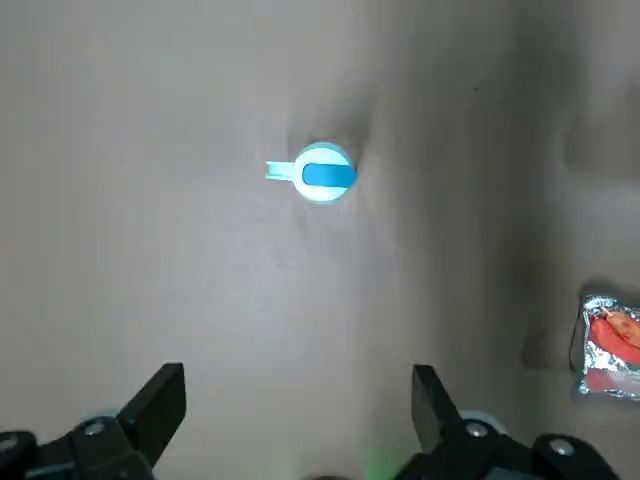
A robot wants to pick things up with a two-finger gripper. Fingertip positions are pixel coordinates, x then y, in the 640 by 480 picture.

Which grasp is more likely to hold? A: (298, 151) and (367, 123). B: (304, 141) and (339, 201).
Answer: B

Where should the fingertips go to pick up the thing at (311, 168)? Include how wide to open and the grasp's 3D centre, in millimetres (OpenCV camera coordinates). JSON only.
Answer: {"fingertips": [[297, 142], [350, 198]], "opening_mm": 83, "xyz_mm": [3, -80, 418]}

